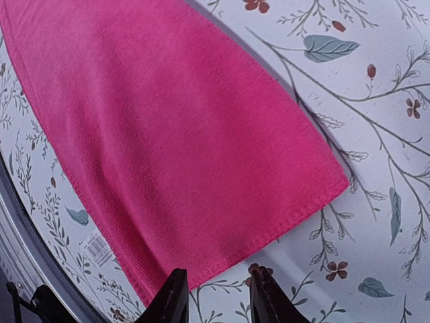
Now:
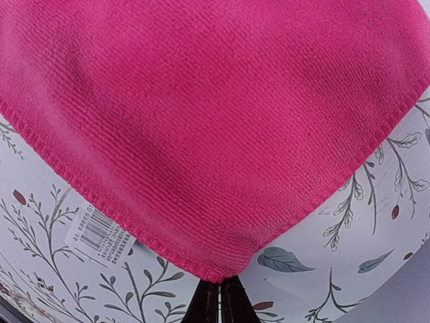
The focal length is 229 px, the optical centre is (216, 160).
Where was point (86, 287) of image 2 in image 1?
[220, 314]
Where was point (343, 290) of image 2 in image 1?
[413, 315]
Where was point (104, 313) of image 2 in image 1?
out of view
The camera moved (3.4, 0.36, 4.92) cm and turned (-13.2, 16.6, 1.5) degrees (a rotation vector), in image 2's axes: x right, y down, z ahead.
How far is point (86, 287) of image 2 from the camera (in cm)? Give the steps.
Same point in image 1: (220, 314)
Lens distortion: too large to triangulate
Depth: about 9.4 cm
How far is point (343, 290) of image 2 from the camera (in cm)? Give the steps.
Same point in image 1: (413, 315)
Lens distortion: too large to triangulate
Depth: about 10.5 cm
